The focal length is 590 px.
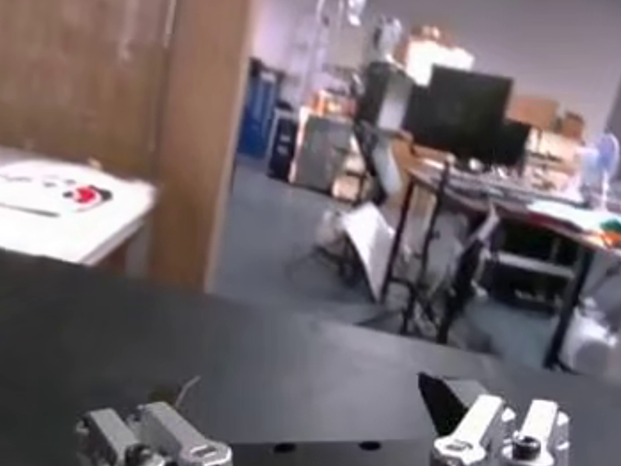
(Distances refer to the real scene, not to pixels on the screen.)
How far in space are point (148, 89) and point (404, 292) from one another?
2.513m

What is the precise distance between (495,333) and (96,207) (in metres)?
2.773

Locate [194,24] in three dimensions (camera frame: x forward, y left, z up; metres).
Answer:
(1.227, 0.243, 0.437)

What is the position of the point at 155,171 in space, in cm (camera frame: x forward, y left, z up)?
(142.4, 38.0, 14.9)

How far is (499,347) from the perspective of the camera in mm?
3034

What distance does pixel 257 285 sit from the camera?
10.441 feet

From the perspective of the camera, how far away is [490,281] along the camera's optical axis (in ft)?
13.422

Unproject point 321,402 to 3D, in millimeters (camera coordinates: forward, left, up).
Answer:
(476, -8, -139)

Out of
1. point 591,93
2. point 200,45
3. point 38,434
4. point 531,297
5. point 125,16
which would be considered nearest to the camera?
point 38,434

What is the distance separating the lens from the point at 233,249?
3.727 meters

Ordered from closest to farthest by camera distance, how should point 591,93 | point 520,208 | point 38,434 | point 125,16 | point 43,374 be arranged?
point 38,434 → point 43,374 → point 125,16 → point 520,208 → point 591,93

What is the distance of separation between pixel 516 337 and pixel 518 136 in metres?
1.430

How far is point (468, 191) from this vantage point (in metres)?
2.596

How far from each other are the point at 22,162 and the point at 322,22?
21.722ft

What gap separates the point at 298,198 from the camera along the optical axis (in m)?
5.879

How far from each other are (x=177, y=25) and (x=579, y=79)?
261.28 inches

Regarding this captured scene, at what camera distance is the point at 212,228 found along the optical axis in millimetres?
1077

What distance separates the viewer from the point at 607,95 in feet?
22.589

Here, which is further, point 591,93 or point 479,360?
point 591,93

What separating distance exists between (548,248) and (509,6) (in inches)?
154.14

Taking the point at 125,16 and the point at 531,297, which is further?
the point at 531,297

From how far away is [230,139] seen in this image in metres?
1.022
